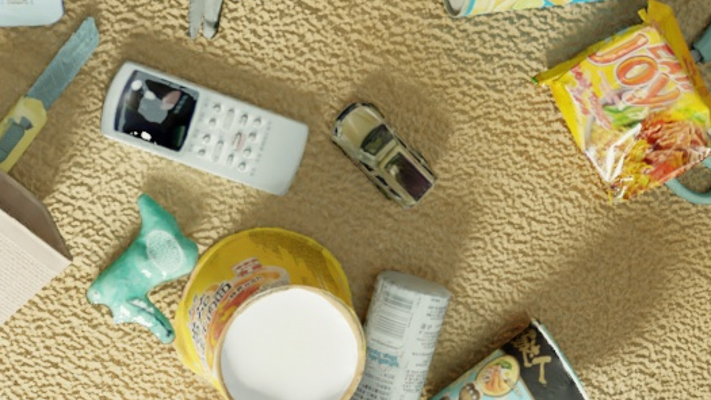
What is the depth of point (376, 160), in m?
0.91
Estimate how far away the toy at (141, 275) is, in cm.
92.1
